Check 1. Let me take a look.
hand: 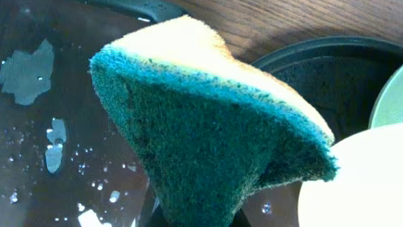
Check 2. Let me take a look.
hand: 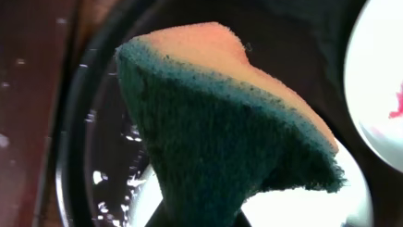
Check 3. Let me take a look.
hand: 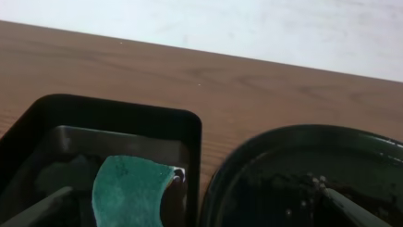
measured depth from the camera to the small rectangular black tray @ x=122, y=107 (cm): 34.8
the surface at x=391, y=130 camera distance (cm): 45.6
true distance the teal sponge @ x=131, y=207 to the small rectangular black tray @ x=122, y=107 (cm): 13.5
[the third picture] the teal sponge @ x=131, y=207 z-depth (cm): 24.9
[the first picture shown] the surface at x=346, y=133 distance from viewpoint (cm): 29.6
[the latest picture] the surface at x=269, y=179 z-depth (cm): 33.2
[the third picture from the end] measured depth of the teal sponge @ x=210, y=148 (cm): 6.3
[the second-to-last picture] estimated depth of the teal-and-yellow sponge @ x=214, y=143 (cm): 6.5
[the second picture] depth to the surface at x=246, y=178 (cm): 6.8
